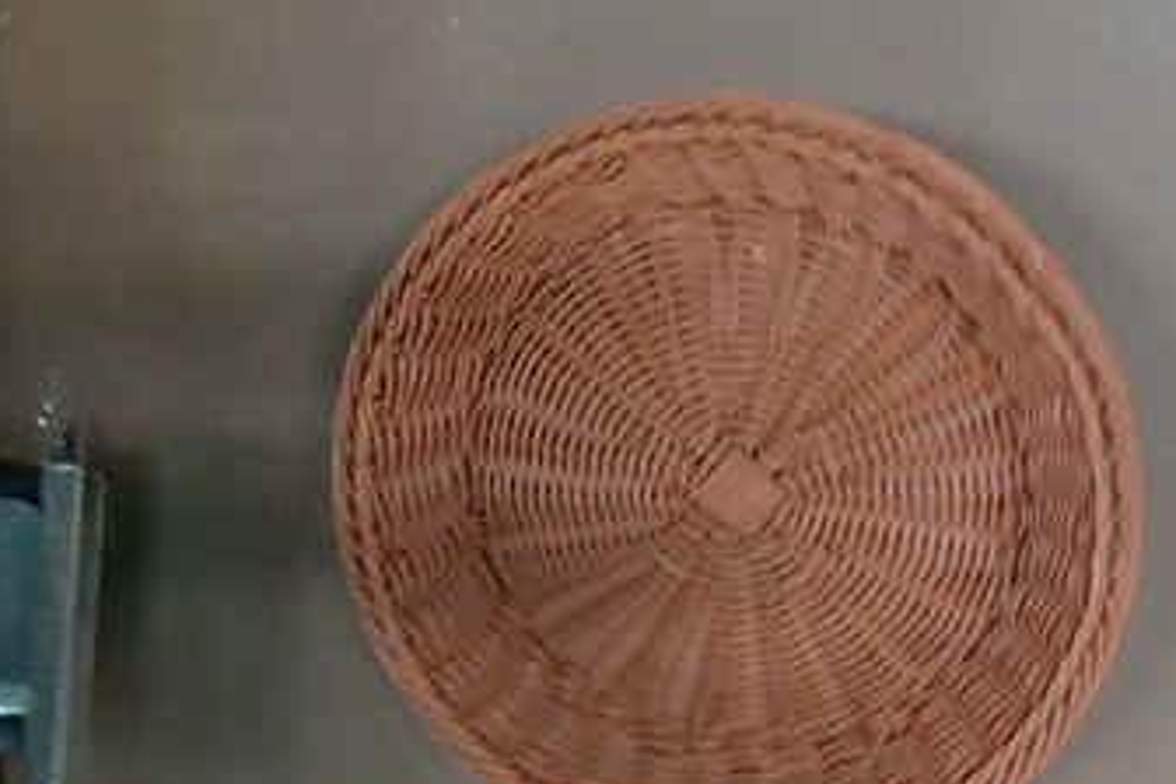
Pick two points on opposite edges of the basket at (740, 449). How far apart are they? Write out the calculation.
Actual span: about 28.9 cm
Opposite edges: (337, 490), (1139, 490)
Span in pixels = 1139 - 337 = 802 px
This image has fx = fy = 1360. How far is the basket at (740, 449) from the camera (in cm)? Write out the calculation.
Depth = focal length * actual span / span in pixels = 1360 * 28.9 / 802 = 49.0 cm
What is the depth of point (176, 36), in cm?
51.9
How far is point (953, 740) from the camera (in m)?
0.518
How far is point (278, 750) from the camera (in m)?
0.607
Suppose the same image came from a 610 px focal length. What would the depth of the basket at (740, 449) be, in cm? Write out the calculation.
Depth = focal length * actual span / span in pixels = 610 * 28.9 / 802 = 22.0 cm
